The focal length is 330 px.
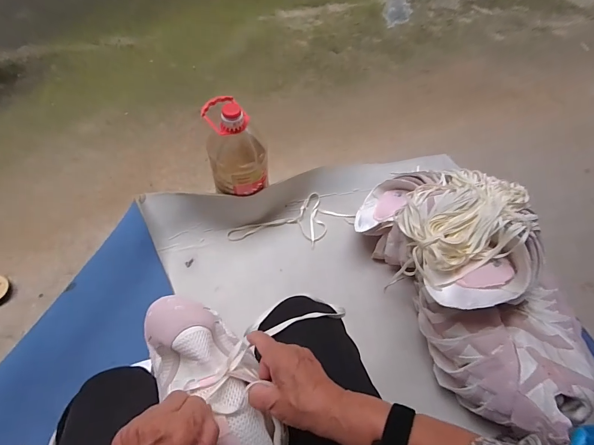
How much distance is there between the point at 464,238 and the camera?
70.1 cm

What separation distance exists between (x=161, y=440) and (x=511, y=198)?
0.823m

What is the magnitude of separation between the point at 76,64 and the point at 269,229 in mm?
1082

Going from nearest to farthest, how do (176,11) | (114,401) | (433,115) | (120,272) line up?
(114,401) → (120,272) → (433,115) → (176,11)

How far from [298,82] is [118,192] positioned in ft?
2.594

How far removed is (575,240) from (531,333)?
2.100 feet

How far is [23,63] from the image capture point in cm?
129.4

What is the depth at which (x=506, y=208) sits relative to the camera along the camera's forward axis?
0.755m

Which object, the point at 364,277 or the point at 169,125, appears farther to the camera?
the point at 169,125

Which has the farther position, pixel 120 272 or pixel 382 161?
pixel 382 161

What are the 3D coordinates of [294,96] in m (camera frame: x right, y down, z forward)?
(-0.009, -0.489, 1.291)

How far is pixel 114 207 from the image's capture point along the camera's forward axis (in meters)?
0.972

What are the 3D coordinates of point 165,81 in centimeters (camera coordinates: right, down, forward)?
(-51.4, -55.2, 129.5)

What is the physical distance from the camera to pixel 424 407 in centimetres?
73.0

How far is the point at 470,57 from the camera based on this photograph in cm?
147.1

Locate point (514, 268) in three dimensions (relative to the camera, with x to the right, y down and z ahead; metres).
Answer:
(0.454, 0.096, 0.695)

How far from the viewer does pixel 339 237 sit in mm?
949

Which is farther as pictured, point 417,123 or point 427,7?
point 427,7

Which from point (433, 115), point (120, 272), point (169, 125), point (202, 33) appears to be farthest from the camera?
point (202, 33)

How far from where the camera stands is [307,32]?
155.9 centimetres

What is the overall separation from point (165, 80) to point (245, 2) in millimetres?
711

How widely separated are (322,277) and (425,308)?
0.261 m

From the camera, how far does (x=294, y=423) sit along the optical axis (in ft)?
1.018
